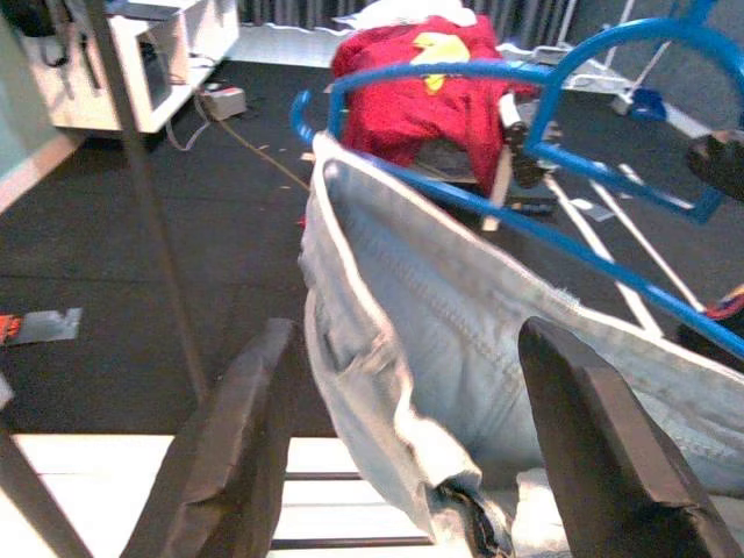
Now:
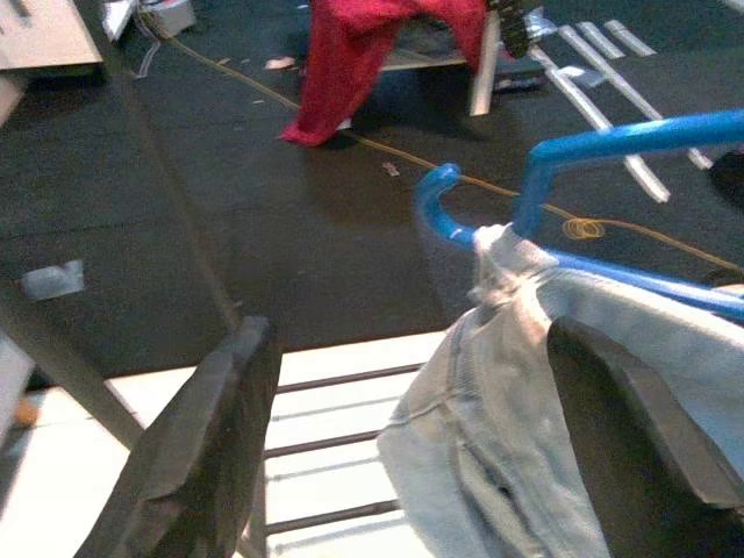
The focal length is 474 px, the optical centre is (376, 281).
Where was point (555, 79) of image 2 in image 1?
[564, 209]
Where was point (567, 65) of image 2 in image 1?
[578, 198]
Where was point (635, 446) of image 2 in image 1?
on the gripper
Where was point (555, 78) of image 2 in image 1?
[564, 208]
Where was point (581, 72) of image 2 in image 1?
[590, 206]
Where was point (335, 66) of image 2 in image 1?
hidden
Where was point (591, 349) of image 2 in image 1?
on the gripper
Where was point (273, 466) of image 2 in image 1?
out of view
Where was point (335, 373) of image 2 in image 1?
[302, 467]
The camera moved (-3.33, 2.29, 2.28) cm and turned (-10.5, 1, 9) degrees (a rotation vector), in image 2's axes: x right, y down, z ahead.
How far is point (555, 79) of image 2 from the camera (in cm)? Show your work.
In image 1: (564, 209)
Lens distortion: small
Corrected for the turn = (564, 209) rotated by (10.5, -1, -9) degrees = (543, 88)
Parallax in x = 543 - 555 = -12 px
Pixels from centre = 543 - 376 = 167 px
Depth = (focal length * move right - pixels from centre * move ahead) / parallax = (474 * (-3.33) - 167 * 2.28) / (-12) = (-1578.42 - 380.76) / (-12) = -1959.18 / (-12) = 163.3 cm
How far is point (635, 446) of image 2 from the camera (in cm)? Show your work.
In image 1: it moves with the camera, so can't triangulate
Estimated depth ~ 7.3 cm
